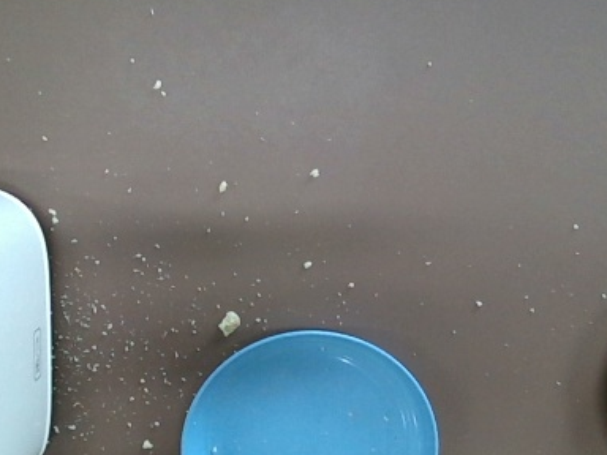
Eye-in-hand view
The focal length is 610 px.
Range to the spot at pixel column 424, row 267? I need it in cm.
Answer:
About 47.9 cm.
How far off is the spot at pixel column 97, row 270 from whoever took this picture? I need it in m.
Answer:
About 0.454 m.
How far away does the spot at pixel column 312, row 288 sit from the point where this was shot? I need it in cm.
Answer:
About 47.3 cm.
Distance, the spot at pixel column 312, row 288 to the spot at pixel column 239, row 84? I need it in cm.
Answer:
About 16.1 cm.
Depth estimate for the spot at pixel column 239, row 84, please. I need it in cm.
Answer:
About 44.7 cm.
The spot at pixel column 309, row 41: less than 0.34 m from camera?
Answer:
No.
